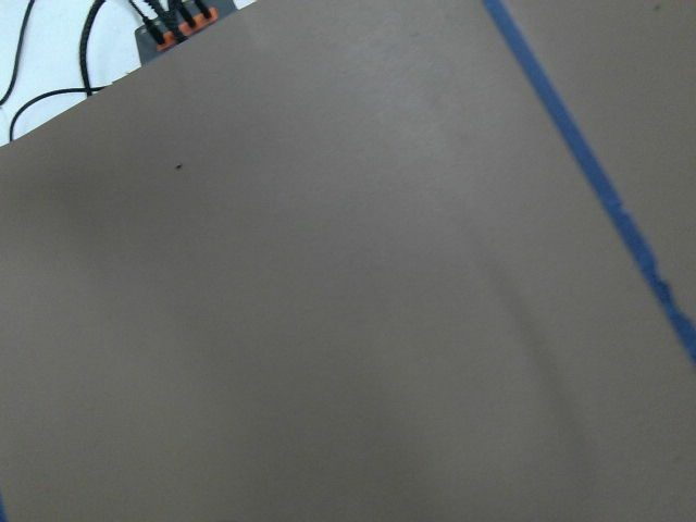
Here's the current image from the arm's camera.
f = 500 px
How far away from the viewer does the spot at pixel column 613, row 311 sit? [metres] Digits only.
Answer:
0.264
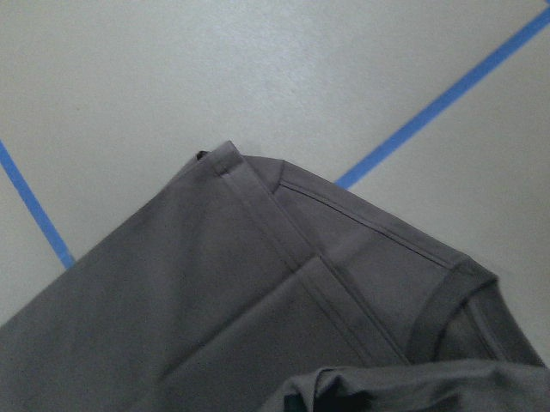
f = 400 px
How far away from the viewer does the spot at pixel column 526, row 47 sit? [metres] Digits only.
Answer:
0.267
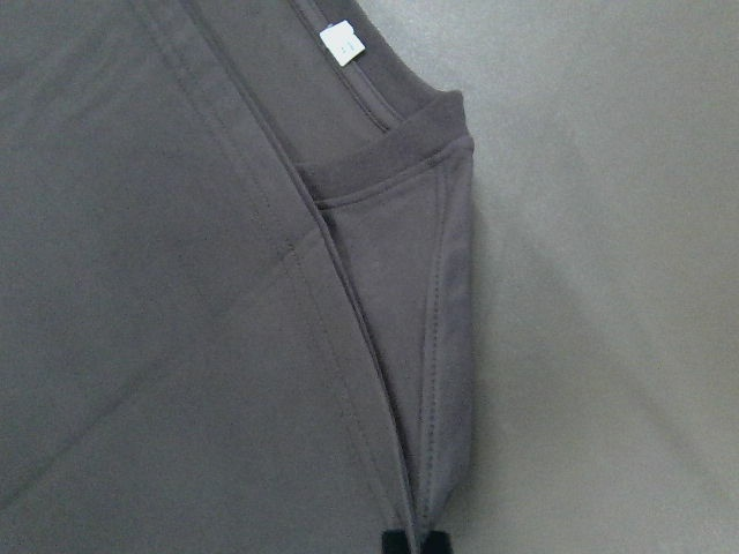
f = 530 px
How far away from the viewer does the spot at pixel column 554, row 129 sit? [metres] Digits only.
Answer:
0.213
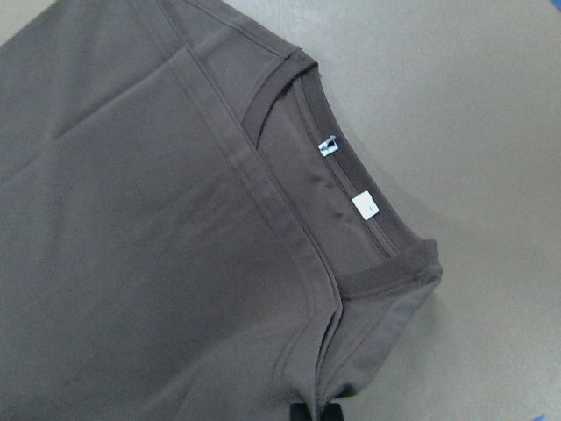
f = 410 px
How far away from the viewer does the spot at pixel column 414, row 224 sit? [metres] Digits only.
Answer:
0.295
